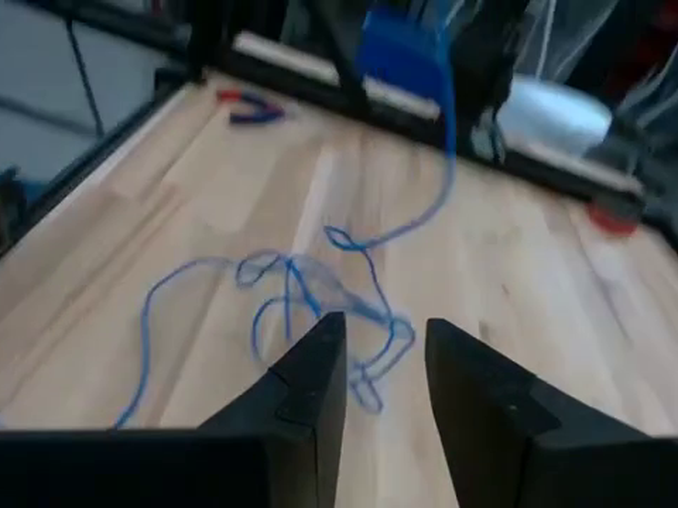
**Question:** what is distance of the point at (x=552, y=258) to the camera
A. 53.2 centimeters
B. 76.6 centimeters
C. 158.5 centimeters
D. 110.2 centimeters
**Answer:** A.

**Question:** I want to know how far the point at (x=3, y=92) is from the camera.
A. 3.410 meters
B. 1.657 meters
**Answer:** B.

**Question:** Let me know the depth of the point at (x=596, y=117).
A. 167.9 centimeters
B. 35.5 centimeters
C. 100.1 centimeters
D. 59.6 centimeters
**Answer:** A.

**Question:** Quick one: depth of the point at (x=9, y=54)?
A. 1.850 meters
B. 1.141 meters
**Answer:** A.

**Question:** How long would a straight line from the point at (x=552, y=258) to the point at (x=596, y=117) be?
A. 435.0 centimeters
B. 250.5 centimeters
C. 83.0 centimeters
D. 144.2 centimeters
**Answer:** D.

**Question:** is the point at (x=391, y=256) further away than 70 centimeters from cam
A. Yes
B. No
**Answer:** B.

